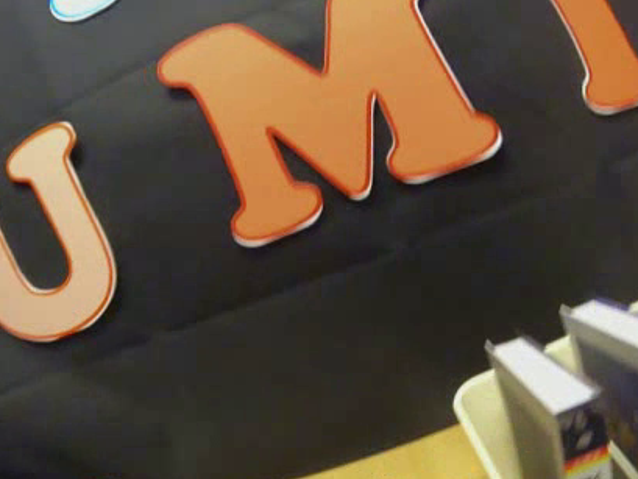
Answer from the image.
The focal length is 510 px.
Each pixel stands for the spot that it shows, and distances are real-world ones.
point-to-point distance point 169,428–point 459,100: 695 mm.
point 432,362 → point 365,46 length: 503 mm.
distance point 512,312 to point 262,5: 601 mm.
